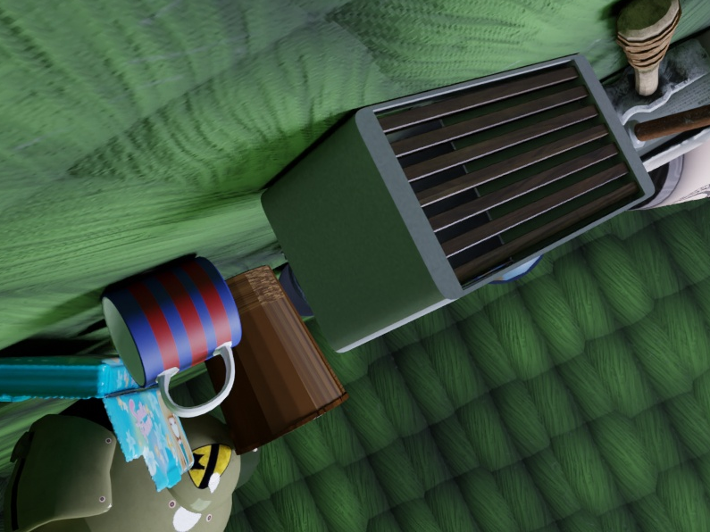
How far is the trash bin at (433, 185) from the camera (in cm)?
54.9
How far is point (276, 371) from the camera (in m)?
0.823
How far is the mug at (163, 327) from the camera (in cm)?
60.8
